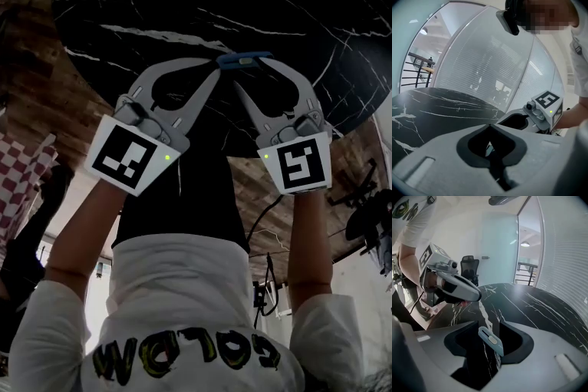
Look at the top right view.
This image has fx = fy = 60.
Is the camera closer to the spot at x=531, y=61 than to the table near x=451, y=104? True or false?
false
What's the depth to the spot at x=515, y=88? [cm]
roughly 82.3 cm
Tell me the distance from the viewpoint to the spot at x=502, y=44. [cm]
roughly 62.8 cm
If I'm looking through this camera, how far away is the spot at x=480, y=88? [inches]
roughly 27.8 in
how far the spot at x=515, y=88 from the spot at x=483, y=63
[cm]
roughly 56.9 cm
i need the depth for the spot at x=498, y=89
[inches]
roughly 30.0 in
